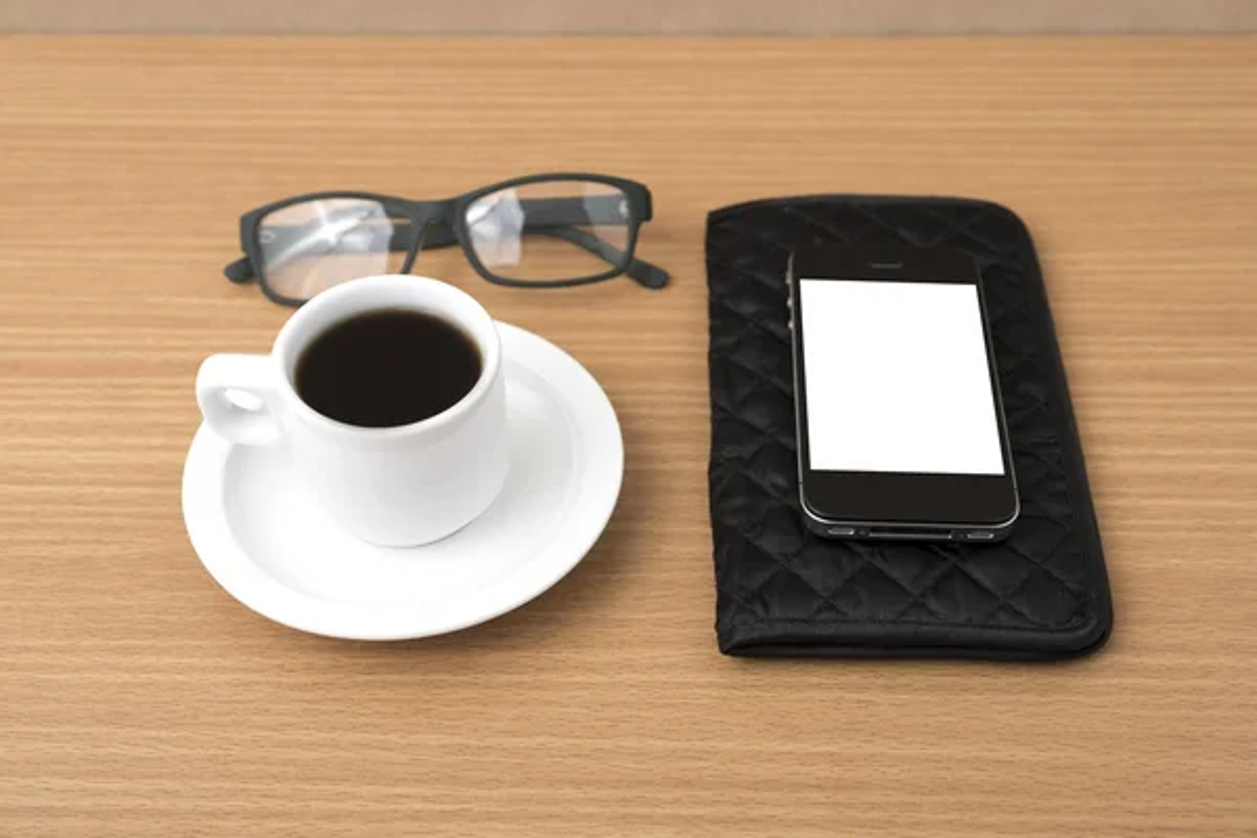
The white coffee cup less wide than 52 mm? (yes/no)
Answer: no
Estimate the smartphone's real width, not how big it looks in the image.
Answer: 61 mm
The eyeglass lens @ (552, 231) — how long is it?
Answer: 56 mm
